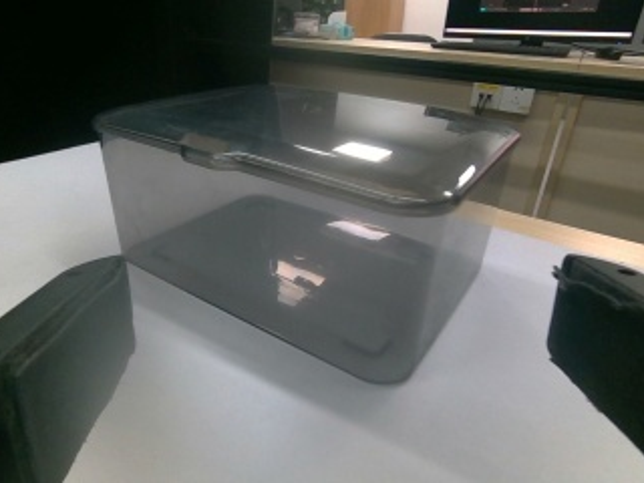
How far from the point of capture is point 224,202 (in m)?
0.226

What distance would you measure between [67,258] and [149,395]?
159 millimetres

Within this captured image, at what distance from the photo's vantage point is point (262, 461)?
179 millimetres

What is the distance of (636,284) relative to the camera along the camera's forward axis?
7.7 centimetres

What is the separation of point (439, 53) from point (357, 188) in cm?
123.3

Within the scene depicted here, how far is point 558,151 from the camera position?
4.390ft

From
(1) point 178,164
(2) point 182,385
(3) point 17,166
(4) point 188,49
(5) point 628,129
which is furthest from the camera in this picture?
(4) point 188,49

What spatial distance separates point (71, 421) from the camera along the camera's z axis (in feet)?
0.215

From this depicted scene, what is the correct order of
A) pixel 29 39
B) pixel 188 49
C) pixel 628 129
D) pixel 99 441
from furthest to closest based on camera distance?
pixel 188 49 > pixel 628 129 > pixel 29 39 > pixel 99 441

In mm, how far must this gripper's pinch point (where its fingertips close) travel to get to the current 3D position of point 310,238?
91

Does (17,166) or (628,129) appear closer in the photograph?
(17,166)

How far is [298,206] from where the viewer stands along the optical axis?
0.199m

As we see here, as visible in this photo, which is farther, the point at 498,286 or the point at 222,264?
the point at 498,286

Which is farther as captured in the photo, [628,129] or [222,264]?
[628,129]

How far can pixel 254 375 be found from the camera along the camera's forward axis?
0.724ft

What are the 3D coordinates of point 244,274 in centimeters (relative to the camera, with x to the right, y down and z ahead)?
(-4.3, 1.8, 24.0)

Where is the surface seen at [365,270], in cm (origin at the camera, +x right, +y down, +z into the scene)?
(1.9, 1.3, 19.4)

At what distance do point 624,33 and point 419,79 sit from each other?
64.1 cm

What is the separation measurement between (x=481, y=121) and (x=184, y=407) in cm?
24.4

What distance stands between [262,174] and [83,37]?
131.2 cm

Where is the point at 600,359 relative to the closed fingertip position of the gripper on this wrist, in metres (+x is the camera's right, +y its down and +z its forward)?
(0.046, 0.015, -0.034)

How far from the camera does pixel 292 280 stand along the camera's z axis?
8.71 inches

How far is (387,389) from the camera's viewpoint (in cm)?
21.8

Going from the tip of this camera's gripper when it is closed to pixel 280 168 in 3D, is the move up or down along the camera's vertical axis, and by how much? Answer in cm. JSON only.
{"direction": "up", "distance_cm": 4.0}

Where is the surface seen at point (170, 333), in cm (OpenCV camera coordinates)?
(-8.7, 5.2, 24.5)

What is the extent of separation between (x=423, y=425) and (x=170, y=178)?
0.603 ft

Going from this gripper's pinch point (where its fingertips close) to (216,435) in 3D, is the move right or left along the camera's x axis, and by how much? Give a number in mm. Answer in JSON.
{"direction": "left", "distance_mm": 50}
